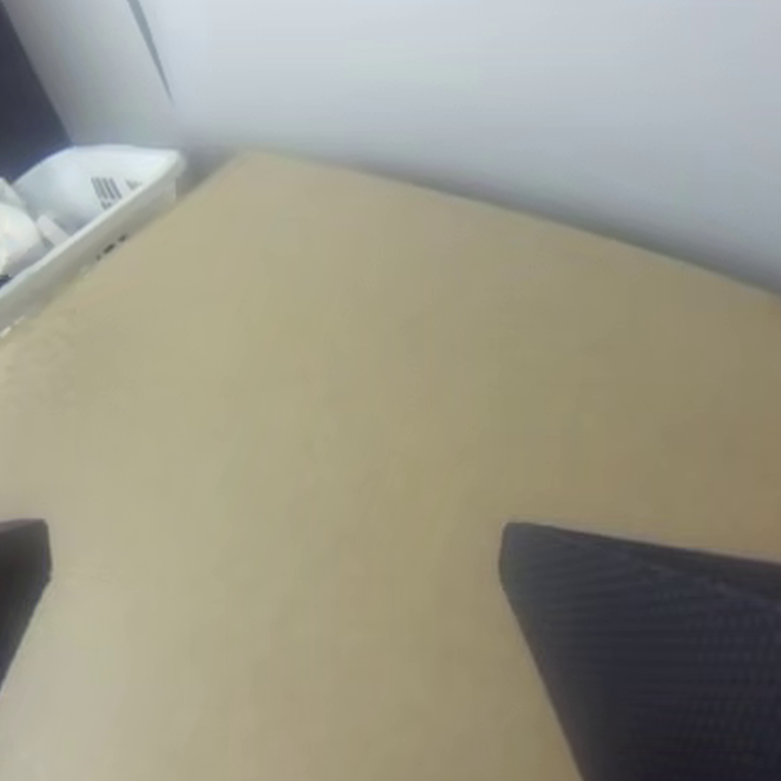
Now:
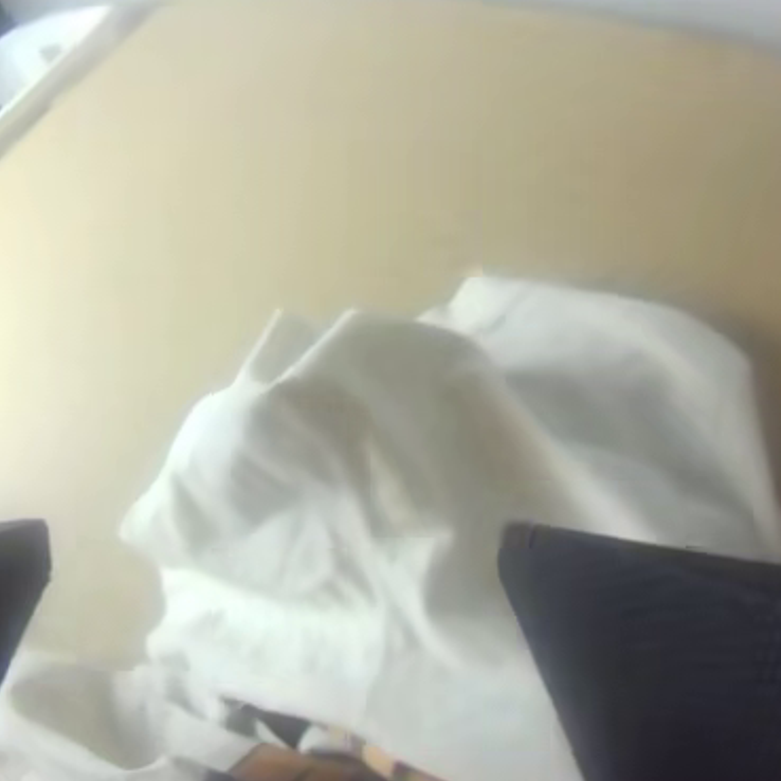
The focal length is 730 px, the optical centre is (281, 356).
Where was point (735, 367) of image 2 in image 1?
out of view
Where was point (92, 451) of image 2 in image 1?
[128, 682]
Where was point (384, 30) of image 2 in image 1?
[471, 247]
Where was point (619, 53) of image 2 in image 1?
[713, 313]
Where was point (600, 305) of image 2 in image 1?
hidden
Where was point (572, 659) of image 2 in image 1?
on the gripper
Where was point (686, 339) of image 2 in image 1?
hidden
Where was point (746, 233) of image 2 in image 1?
out of view
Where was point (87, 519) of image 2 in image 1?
[119, 754]
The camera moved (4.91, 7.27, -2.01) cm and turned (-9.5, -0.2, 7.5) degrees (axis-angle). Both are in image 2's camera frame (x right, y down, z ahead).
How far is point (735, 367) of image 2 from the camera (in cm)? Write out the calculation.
Match in image 1: out of view, so can't triangulate
Depth ≈ 25.6 cm
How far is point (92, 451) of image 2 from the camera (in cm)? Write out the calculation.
Match in image 1: (128, 682)
Lens distortion: too large to triangulate
Depth ≈ 42.3 cm
